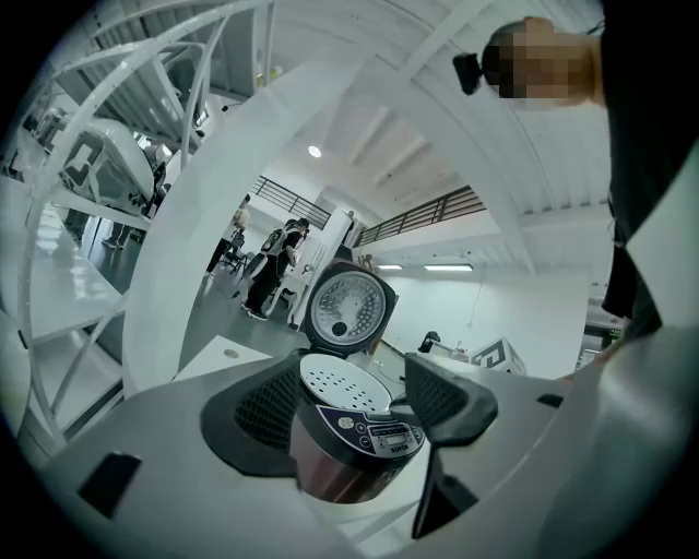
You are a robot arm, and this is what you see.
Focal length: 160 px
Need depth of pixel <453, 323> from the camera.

303.5cm

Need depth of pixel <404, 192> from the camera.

694.6cm

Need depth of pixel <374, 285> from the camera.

48.9cm

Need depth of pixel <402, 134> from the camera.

440.7cm

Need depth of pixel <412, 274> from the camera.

488.8cm

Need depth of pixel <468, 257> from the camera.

303.5cm

